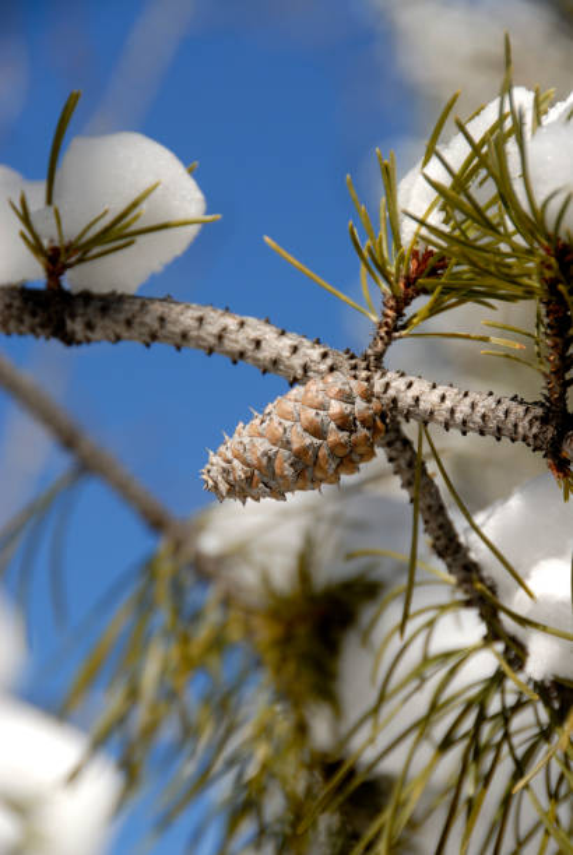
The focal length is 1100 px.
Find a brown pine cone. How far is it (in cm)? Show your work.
Location: (298, 442)
Edges: (206, 488), (379, 401)
Apparent size = √((379 − 206)² + (488 − 401)²) = 194 px
Physical size ≈ 4.8 cm
Distance from the camera = focal length × physical size / apparent size = 1100 × 4.8 / 194 = 27.2 cm
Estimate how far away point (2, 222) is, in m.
0.337
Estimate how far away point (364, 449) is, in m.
0.274
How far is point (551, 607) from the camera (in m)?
0.314
